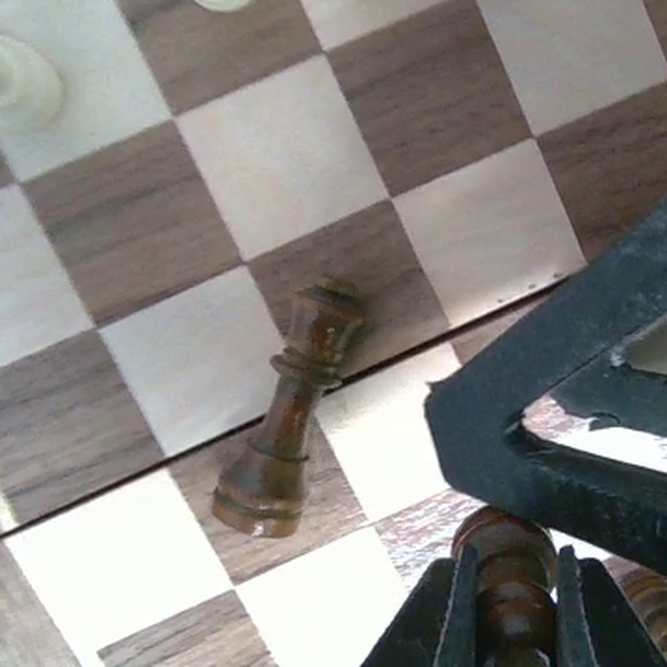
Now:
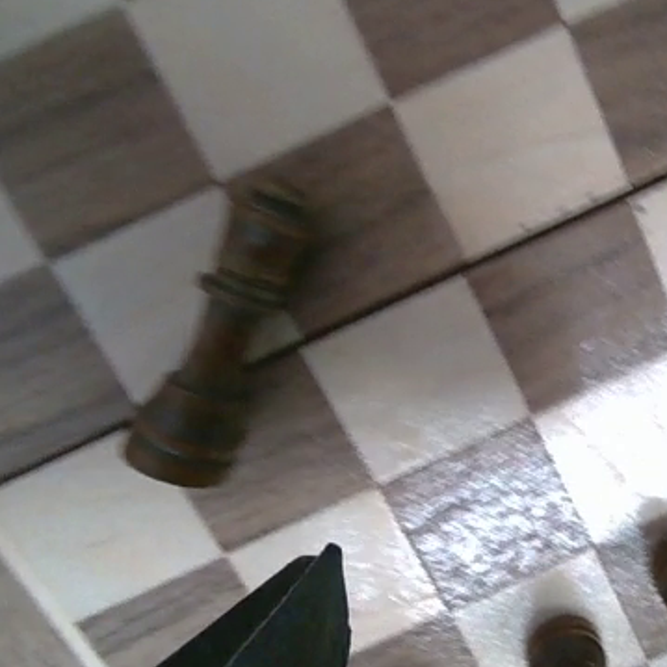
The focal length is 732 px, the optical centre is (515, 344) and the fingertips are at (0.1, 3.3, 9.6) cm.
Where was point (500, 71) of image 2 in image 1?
[481, 174]
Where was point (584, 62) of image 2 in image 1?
[549, 167]
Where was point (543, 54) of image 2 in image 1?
[516, 161]
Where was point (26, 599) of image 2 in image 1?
[53, 628]
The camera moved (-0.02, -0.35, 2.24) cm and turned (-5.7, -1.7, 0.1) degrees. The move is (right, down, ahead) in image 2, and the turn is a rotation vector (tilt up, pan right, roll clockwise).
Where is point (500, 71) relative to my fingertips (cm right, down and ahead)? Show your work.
Same point in image 1: (481, 174)
Lens distortion: small
Corrected for the turn = (481, 174) rotated by (5.7, 1.7, -0.1) degrees = (502, 95)
Parallax in y = 95 - 71 = 24 px
Pixels from centre = 95 - 344 = -249 px
Depth = (focal length · move down - pixels from centre · move ahead) / parallax = (732 · (-0.35) - (-249) · 2.24) / 24 = (-256.2 - (-557.76)) / 24 = 301.56 / 24 = 12.6 cm
Right of the camera = (x - centre x) · depth / focal length = (500 - 515) · 12.6 / 732 = -0.3 cm
Down from the camera = (y - centre y) · depth / focal length = (71 - 344) · 12.6 / 732 = -4.7 cm
Offset = (right, down, depth) - fingertips = (-0.3, -4.7, 12.6) - (0.1, 3.3, 9.6) = (-0.4, -8.0, 3.0) cm
Is that point where the fingertips would close? no
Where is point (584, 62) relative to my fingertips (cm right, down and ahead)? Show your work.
Same point in image 1: (549, 167)
Lens distortion: small, but there's too little parallax to triangulate reliably
Depth ≈ 11.8 cm
Right of the camera = (x - centre x) · depth / focal length = (584 - 515) · 11.8 / 732 = 1.1 cm
Down from the camera = (y - centre y) · depth / focal length = (62 - 344) · 11.8 / 732 = -4.5 cm
Offset = (right, down, depth) - fingertips = (1.1, -4.5, 11.8) - (0.1, 3.3, 9.6) = (1.0, -7.8, 2.2) cm
Is that point where the fingertips would close? no
